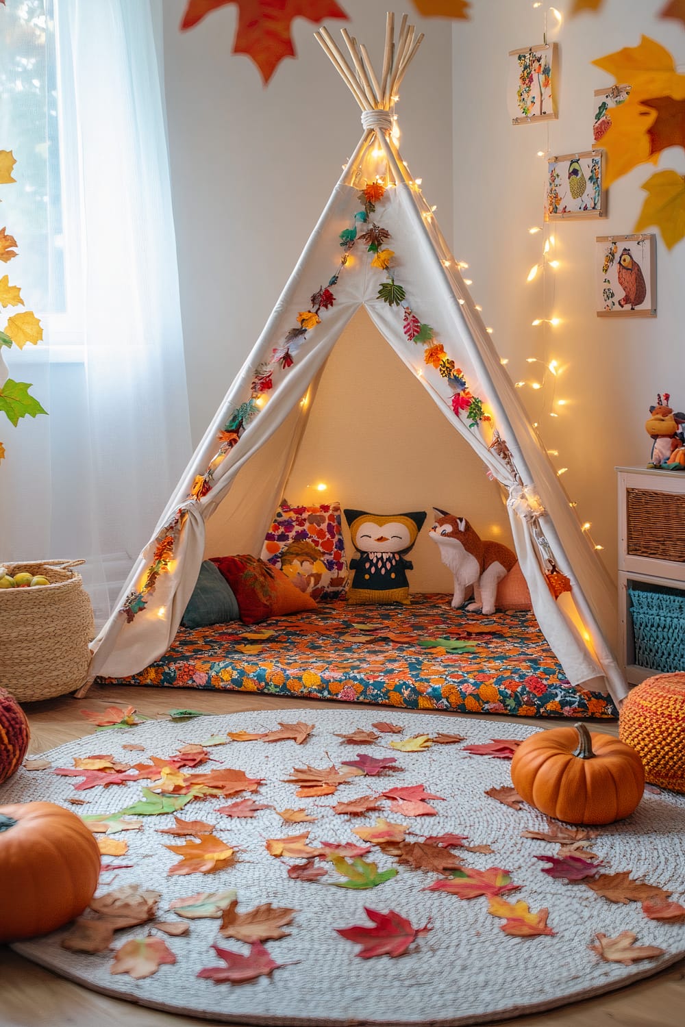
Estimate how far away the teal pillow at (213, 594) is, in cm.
365.2
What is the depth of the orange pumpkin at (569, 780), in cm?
214.3
